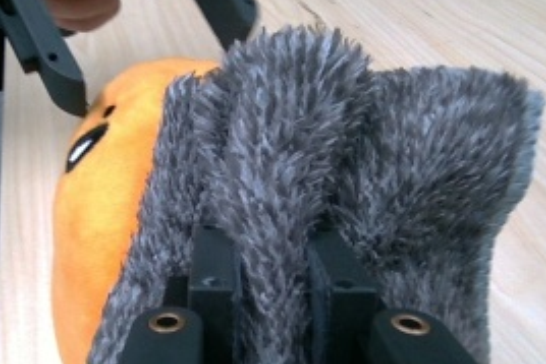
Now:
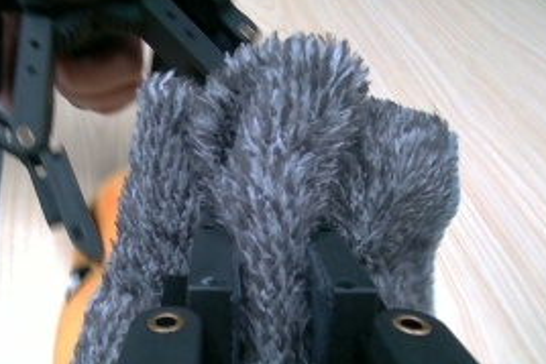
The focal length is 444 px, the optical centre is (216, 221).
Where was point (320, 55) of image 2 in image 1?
moved
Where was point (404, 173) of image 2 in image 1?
moved
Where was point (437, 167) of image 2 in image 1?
moved
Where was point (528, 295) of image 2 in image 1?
out of view
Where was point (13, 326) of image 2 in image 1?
[27, 271]
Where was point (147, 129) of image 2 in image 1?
moved
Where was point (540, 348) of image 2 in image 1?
out of view
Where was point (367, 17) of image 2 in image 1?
out of view
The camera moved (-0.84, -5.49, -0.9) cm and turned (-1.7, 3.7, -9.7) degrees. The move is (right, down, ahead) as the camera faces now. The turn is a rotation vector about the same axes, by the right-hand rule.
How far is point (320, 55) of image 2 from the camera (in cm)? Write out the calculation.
Match in image 1: it moved, so can't triangulate
Estimated depth ≈ 8.8 cm
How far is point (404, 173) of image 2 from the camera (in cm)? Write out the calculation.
Match in image 1: it moved, so can't triangulate
Estimated depth ≈ 9.4 cm
